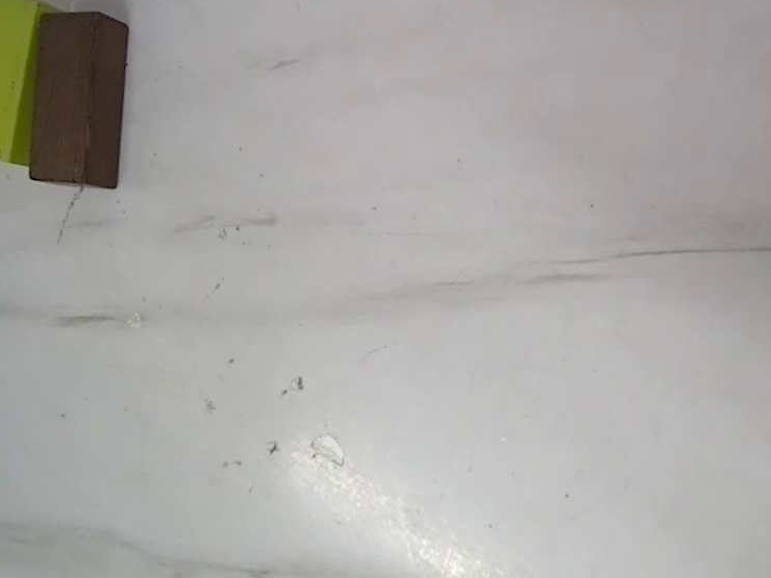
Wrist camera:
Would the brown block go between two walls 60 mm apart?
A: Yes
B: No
A: Yes
